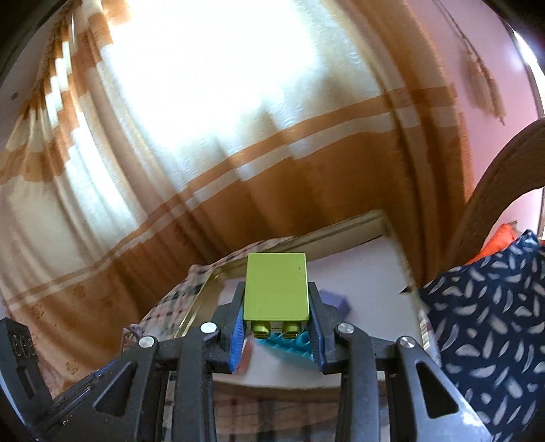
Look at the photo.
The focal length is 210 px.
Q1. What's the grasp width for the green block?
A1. 31 mm.

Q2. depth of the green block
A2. 100 mm.

